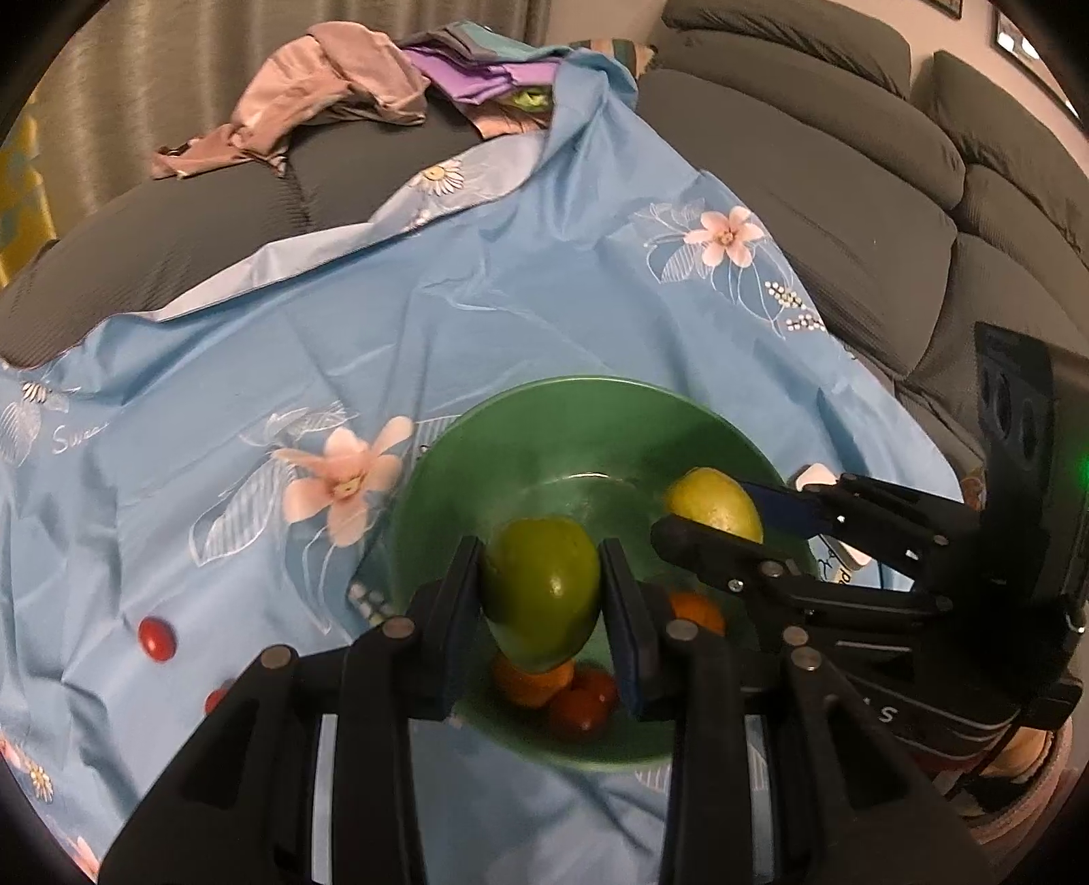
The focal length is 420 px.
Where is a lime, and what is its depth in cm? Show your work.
Location: (542, 570)
Edge pixels: (482, 595), (598, 595)
Size in pixels = 598 − 482 = 116 px
Real size ≈ 2.9 cm
Distance from the camera = focal length × real size ÷ size in pixels = 420 × 2.9 ÷ 116 = 10.5 cm
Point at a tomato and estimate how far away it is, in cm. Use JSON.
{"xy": [576, 714], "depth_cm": 16.4}
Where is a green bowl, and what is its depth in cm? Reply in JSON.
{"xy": [595, 453], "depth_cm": 26.8}
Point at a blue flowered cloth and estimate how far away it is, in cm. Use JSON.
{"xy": [202, 468], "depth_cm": 25.1}
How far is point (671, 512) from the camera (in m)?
0.147
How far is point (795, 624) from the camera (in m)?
0.089
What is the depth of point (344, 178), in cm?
39.4
